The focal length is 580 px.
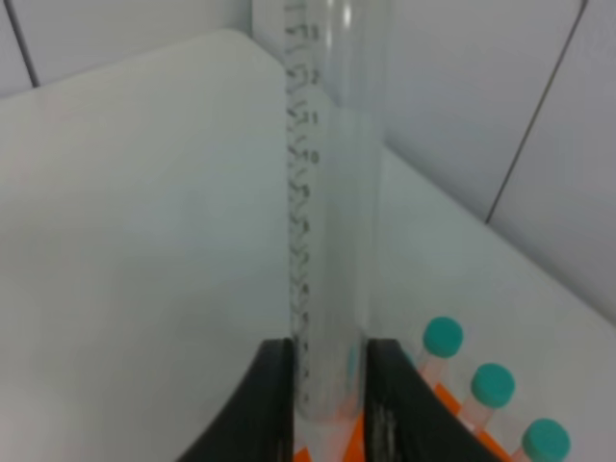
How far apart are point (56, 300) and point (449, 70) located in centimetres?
36.9

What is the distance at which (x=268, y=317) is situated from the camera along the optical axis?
45.5 centimetres

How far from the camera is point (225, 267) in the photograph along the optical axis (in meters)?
0.483

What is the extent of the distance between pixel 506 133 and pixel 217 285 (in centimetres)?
26.8

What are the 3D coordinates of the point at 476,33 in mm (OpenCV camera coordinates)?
(130, -156, 463)

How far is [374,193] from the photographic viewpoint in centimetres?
52.6

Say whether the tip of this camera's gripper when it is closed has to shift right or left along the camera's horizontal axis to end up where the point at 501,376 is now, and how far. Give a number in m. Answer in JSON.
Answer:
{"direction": "right", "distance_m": 0.096}

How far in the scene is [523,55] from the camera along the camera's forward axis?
0.441 m

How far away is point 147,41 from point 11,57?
0.146 m

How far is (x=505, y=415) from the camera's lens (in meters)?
0.116

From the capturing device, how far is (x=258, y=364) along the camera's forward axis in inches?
4.12

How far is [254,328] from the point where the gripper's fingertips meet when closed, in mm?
333

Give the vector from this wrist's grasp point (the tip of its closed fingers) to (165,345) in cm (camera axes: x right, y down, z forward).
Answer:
(-10.9, 5.3, 31.2)

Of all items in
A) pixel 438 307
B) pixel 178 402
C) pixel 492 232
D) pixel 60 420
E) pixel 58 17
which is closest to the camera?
pixel 60 420

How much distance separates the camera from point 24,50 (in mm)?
592

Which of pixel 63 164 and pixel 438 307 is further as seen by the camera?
pixel 63 164

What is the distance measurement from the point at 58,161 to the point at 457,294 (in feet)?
1.242

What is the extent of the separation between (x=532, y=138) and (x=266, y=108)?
0.279 metres

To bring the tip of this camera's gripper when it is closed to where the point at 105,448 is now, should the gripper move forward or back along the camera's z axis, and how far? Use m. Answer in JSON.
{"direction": "back", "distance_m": 0.028}

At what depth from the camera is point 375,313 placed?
0.465 metres

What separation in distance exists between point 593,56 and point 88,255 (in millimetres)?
404

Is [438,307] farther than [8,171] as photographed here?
No

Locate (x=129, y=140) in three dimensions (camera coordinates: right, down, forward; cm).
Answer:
(-17.6, -9.0, 57.4)

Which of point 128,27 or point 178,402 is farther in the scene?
point 128,27

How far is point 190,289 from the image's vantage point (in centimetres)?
46.6

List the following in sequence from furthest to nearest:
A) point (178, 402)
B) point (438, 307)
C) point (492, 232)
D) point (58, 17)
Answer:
point (58, 17)
point (492, 232)
point (438, 307)
point (178, 402)

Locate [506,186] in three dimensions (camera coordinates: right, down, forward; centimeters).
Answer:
(17.1, -4.0, 51.2)
